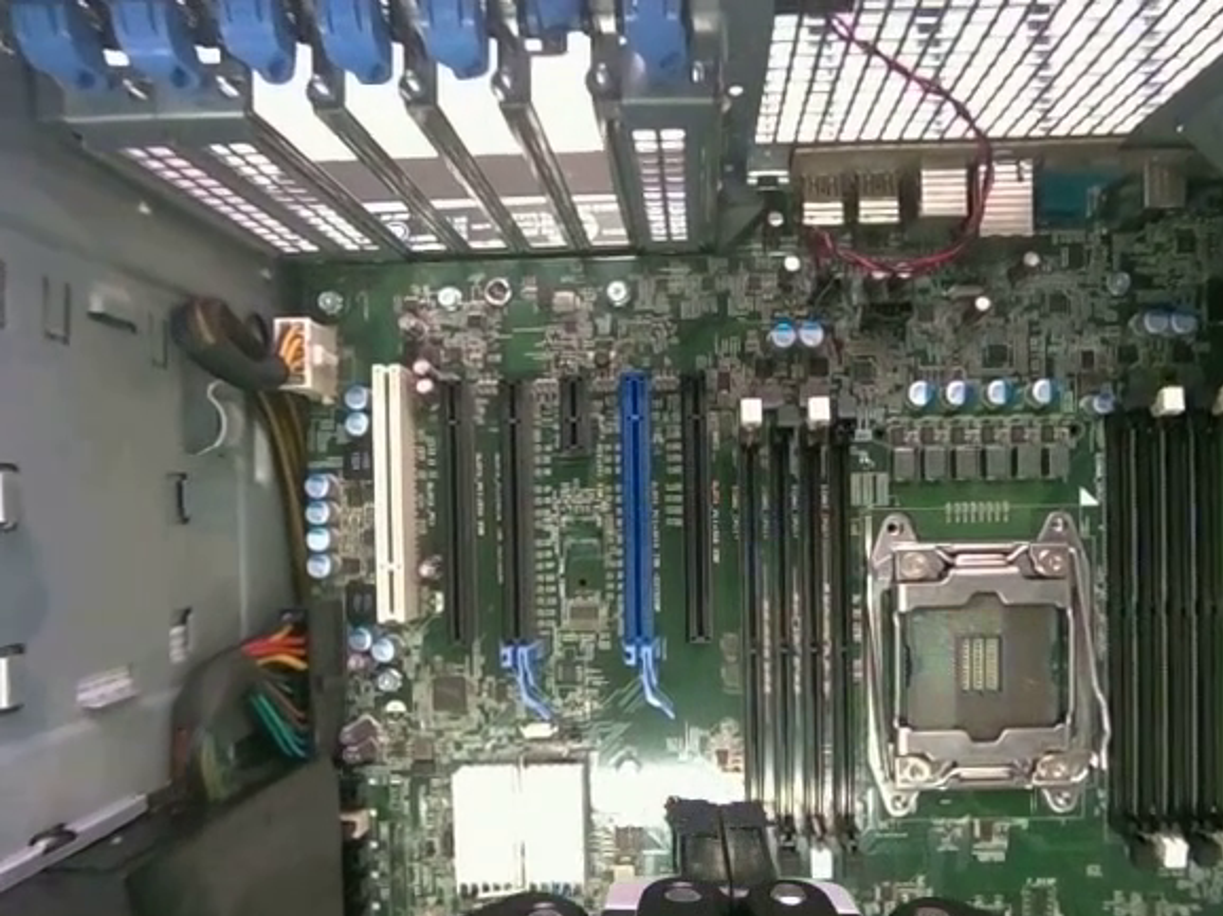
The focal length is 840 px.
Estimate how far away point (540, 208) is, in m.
0.247
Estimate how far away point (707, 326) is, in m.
0.287
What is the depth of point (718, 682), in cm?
28.8
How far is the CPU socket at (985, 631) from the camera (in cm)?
28.8
